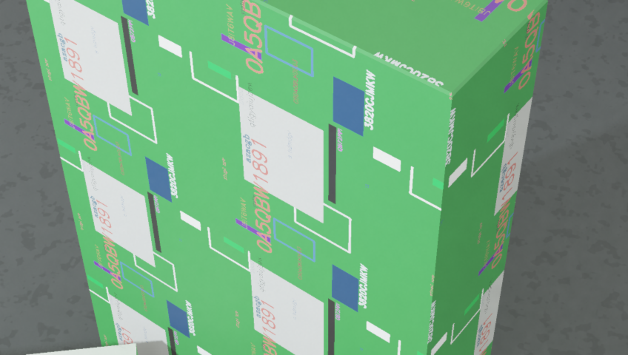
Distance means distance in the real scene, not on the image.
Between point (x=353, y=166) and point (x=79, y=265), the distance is 333 mm.
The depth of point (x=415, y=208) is 396 mm.
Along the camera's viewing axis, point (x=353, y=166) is 403 mm out.
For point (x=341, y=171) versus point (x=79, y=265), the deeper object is point (x=79, y=265).
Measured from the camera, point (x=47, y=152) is 759 mm away.
